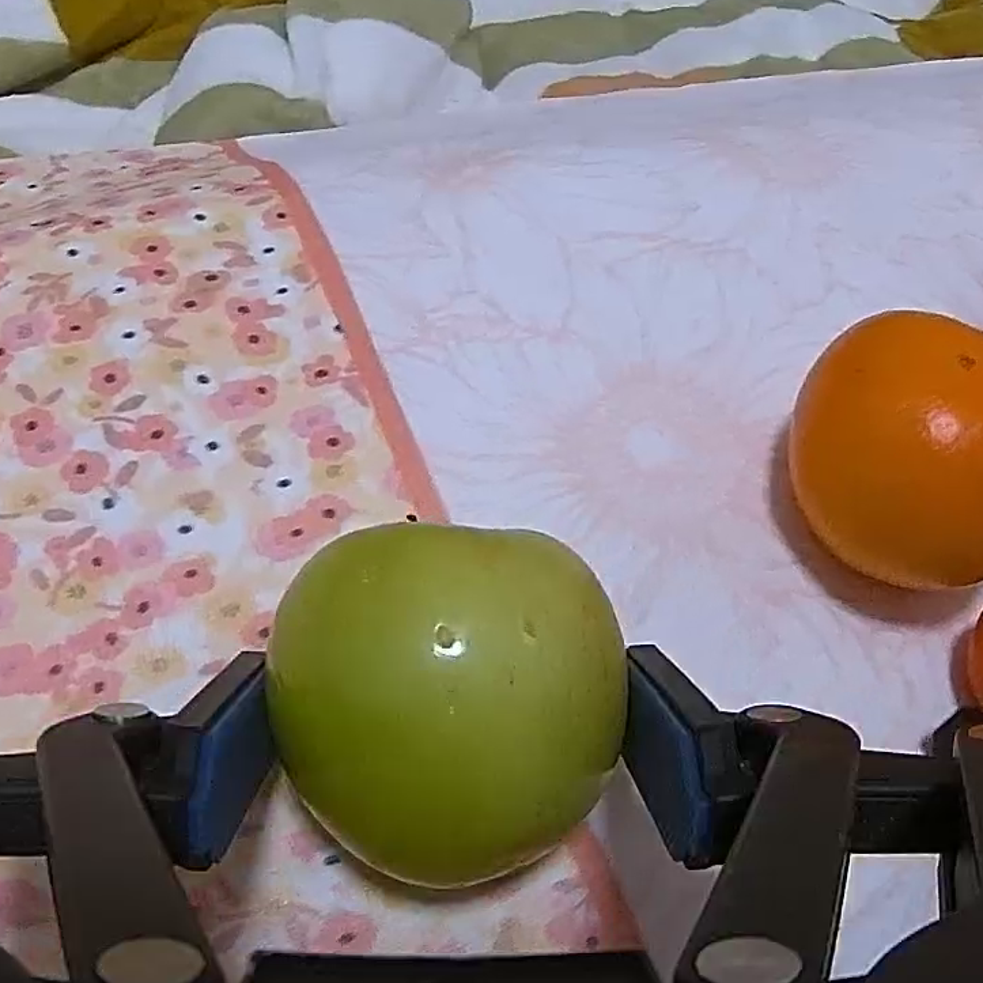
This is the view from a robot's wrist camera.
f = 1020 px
To fit around the green apple located at (x=446, y=670), the fingers should spread 5 cm.
The image puts the big orange located at (x=922, y=437) at a depth of 17 cm.
The depth of the green apple located at (x=446, y=670) is 12 cm.
